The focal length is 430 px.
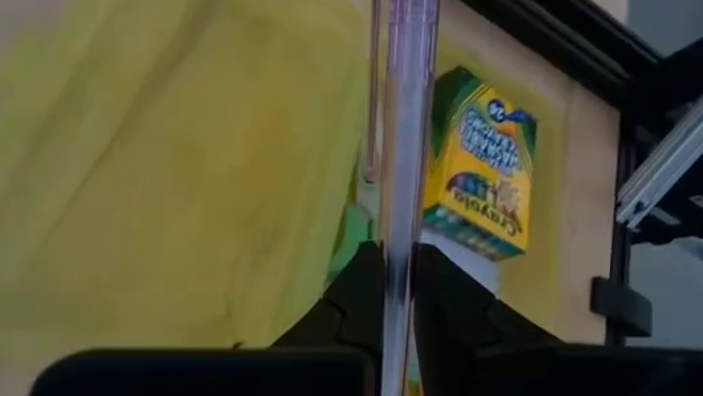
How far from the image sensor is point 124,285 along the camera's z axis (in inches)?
7.61

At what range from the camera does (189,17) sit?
240 millimetres

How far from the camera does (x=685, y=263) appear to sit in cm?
171.7

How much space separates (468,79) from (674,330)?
1.822 meters

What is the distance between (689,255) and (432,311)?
85.63 inches

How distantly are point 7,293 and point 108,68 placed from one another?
11.3cm

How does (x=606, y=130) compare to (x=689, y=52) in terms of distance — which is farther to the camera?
(x=606, y=130)

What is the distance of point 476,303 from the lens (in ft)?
0.242

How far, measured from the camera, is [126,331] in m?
0.189

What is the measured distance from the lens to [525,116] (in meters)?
0.284

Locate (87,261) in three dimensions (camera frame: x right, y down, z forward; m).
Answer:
(-0.117, 0.028, 0.190)

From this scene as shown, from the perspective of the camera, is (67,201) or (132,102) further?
(132,102)

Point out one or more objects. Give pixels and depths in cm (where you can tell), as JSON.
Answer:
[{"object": "green scissors handle", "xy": [354, 239]}, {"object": "pinkish see-through pen", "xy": [398, 110]}, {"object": "yellow-green crayon box", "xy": [477, 164], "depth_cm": 25.4}]

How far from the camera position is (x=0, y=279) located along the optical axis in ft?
0.579

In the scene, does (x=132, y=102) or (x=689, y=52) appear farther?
(x=689, y=52)

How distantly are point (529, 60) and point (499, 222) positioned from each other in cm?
16.2

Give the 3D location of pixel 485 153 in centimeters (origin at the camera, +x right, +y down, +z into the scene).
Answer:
(8.1, -2.7, 26.0)

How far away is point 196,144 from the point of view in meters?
0.223
